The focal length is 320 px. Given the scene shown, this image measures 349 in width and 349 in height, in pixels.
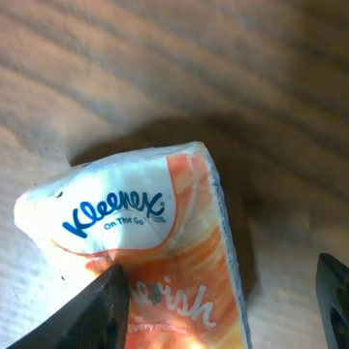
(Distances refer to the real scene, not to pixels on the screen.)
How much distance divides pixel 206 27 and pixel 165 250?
7.2 cm

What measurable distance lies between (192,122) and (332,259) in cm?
6.1

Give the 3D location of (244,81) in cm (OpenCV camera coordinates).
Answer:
(2.4, -3.1, 10.3)

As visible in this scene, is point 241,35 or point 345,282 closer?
point 345,282

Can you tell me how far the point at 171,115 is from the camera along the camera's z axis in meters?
0.11

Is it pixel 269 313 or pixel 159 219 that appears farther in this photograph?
pixel 269 313

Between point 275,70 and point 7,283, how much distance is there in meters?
0.12

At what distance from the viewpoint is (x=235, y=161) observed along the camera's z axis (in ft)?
0.35

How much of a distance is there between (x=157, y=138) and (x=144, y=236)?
0.04 metres

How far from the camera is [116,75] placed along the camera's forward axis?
0.11 m

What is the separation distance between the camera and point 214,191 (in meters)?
0.09

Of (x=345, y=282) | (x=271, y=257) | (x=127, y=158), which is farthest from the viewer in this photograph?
(x=271, y=257)

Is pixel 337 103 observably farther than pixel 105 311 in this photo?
Yes

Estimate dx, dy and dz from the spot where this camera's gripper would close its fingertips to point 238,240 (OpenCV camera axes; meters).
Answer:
(0.012, -0.011, 0.017)

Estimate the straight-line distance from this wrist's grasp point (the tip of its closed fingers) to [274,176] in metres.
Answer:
0.04

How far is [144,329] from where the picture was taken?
0.319 ft

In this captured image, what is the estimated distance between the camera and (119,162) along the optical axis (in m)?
0.09

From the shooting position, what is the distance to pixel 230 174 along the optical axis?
0.11 meters

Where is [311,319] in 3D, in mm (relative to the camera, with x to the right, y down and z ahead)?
(52, 55, 112)

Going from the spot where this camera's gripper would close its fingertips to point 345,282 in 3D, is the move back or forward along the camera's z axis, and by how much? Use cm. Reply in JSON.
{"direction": "back", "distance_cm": 2.4}

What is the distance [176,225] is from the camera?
0.09 meters

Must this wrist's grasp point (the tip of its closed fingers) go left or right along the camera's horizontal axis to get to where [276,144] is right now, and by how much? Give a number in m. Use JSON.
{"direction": "right", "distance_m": 0.023}

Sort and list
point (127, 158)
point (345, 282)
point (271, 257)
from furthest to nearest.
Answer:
point (271, 257) > point (127, 158) > point (345, 282)

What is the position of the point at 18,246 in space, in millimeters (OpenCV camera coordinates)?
(-55, 26, 119)

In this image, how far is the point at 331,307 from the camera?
0.252 ft

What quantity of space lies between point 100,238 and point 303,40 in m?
0.09

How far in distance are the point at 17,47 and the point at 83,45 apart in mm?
22
